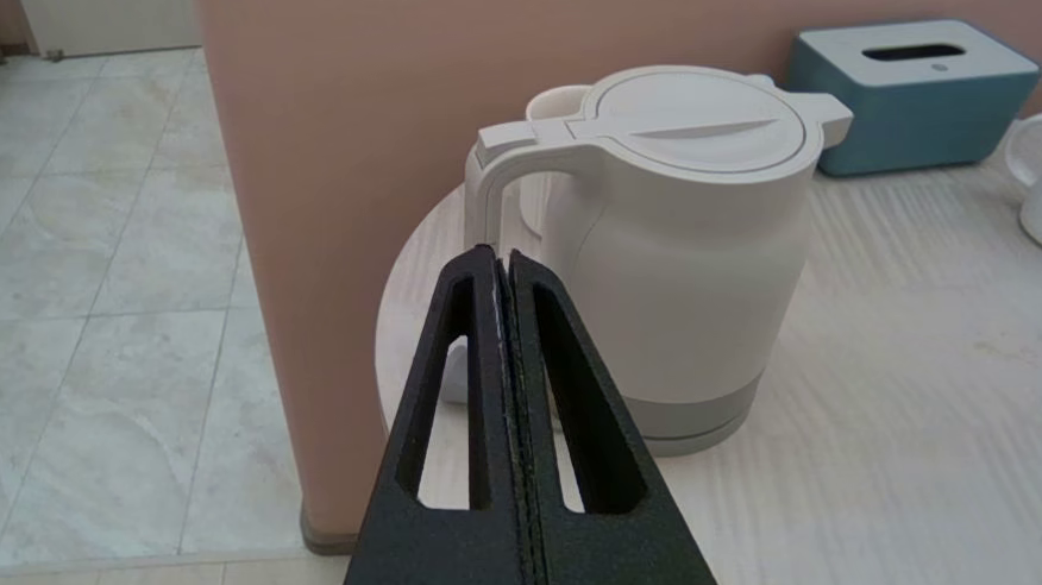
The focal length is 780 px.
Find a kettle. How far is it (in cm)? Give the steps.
Pixel: (684, 151)
Edges: (465, 183), (793, 291)
Apparent size = √((793 - 465)² + (291 - 183)²) = 345 px
Actual size ≈ 18.4 cm
Distance = focal length × actual size / apparent size = 780 × 18.4 / 345 = 41.6 cm
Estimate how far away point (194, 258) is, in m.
1.871
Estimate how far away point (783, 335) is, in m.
0.533
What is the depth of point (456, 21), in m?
0.694
